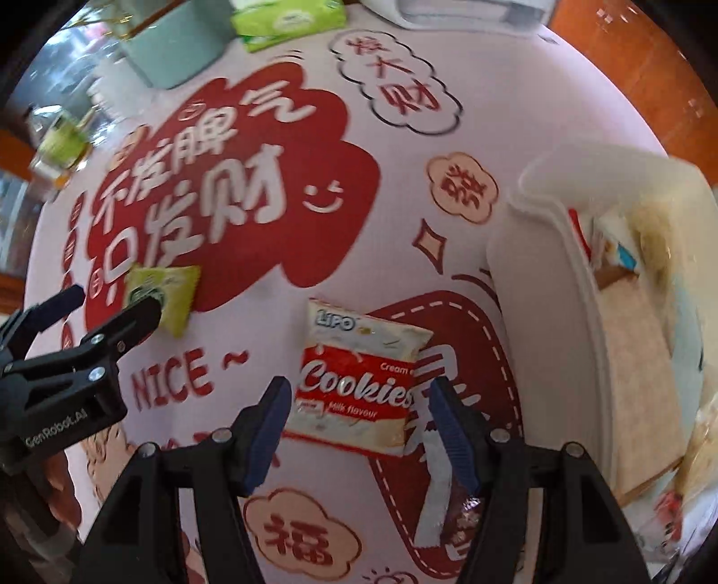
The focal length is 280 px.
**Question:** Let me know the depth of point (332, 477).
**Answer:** around 14.1 centimeters

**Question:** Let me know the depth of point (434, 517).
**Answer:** around 12.0 centimeters

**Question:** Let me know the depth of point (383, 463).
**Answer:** around 14.0 centimeters

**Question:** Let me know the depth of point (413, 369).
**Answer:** around 13.3 centimeters

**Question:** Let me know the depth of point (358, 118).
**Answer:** around 17.4 centimeters

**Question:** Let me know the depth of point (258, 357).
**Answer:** around 15.5 centimeters

